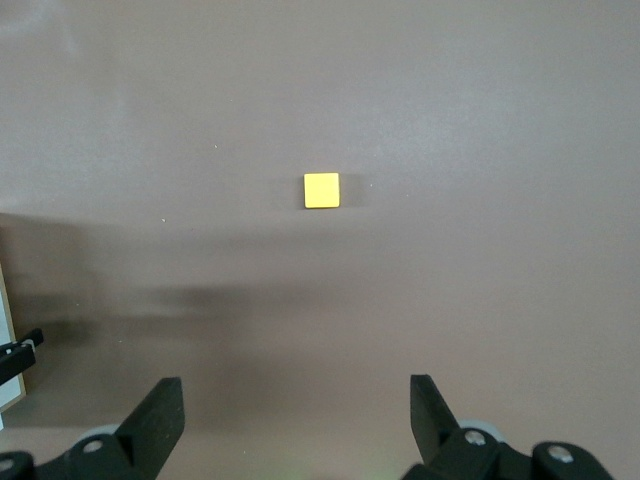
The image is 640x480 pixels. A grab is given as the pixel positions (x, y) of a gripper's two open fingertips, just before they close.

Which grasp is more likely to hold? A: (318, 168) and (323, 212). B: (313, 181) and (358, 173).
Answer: A

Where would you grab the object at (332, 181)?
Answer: [[301, 190], [344, 190]]

